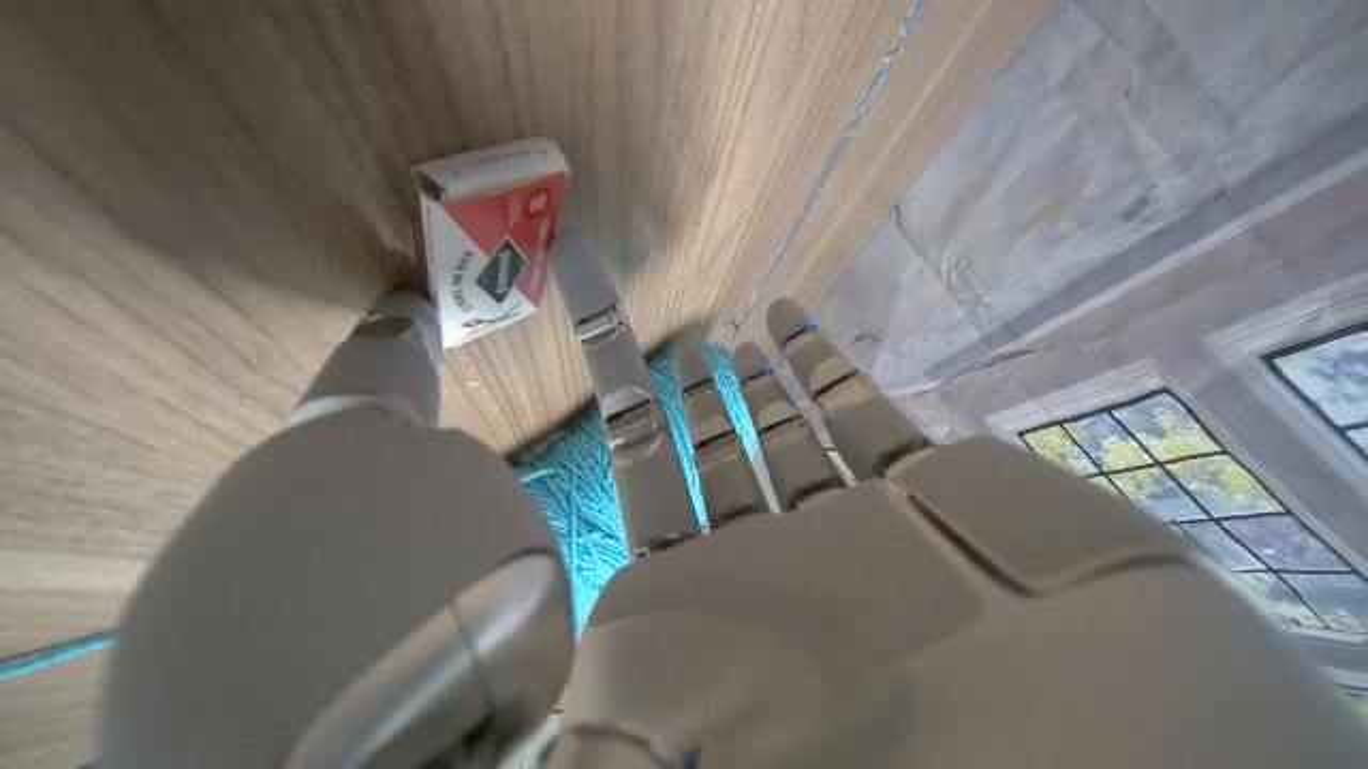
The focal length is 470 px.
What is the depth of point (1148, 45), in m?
0.344
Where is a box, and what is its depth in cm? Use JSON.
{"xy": [492, 191], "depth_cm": 11.1}
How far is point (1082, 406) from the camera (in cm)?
50.6
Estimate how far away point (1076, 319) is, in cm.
46.7
